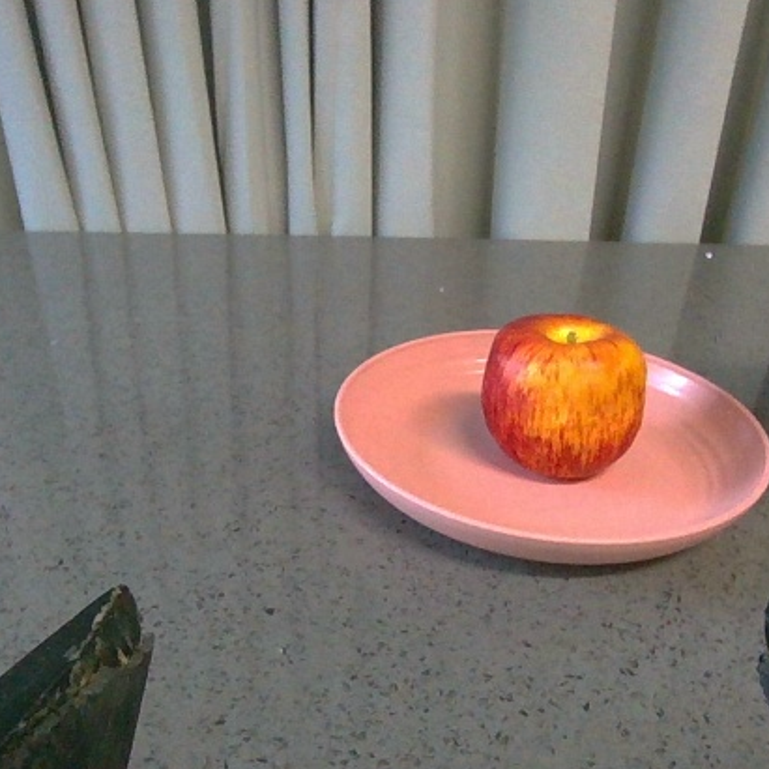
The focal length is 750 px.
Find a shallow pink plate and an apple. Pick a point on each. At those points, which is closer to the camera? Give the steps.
Shallow pink plate: at (695, 470), depth ≈ 33.8 cm
Apple: at (565, 373), depth ≈ 30.2 cm
Compare the depths: 30.2 < 33.8
Answer: apple
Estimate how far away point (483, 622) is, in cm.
26.4
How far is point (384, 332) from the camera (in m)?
0.509
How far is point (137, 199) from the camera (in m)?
0.698
